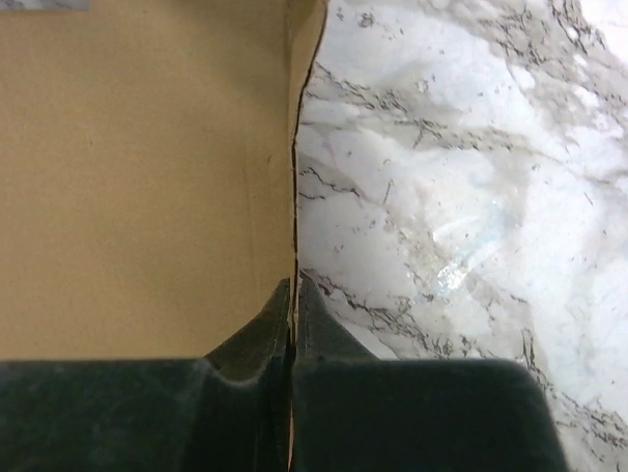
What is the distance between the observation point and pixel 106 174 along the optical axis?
6.48 inches

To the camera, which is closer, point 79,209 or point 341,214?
point 79,209

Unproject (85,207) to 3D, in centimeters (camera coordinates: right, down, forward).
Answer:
(-9.4, -1.2, 16.7)

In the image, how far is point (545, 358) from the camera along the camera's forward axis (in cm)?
19.7

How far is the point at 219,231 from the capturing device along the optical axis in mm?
162

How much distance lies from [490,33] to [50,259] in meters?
0.222

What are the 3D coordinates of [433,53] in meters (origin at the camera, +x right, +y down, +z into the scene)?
(0.057, -0.087, 0.192)

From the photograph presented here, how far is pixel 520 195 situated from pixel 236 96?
13.8 cm

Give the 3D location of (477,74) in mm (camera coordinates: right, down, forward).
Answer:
(77, -77, 191)

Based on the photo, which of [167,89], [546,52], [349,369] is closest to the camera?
[349,369]

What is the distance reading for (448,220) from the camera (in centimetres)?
19.7

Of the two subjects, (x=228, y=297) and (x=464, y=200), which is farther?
(x=464, y=200)

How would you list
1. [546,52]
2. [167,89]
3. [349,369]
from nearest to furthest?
[349,369]
[167,89]
[546,52]

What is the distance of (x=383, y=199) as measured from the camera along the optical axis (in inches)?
7.84

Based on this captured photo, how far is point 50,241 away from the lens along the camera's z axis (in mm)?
170

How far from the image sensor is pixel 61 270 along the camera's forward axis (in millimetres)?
171

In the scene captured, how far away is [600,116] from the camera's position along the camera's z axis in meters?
0.186

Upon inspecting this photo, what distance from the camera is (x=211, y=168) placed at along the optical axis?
0.161 m

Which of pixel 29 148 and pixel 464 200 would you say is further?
pixel 464 200

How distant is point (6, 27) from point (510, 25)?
0.723 feet

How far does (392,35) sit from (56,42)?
146 millimetres

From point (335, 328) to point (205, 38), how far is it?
0.126 m

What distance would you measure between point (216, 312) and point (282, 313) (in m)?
0.071
